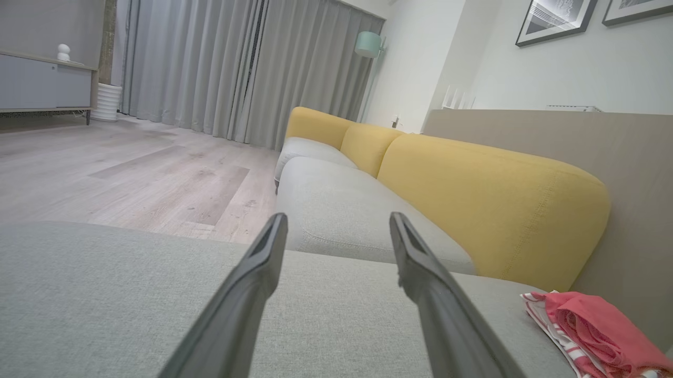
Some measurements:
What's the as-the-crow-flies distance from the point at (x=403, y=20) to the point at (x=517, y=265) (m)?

Just about 2.95 m.

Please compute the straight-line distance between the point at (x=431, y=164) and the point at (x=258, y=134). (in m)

Around 2.87 m, point to point.

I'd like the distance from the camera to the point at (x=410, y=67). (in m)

Maybe 2.31 m.

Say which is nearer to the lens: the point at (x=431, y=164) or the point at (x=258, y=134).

That's the point at (x=431, y=164).

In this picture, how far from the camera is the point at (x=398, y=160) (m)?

It's roughly 1.50 m from the lens.

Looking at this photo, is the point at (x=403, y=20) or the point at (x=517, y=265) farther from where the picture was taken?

It would be the point at (x=403, y=20).

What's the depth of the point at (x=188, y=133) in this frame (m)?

The point at (x=188, y=133) sits about 3.07 m away.

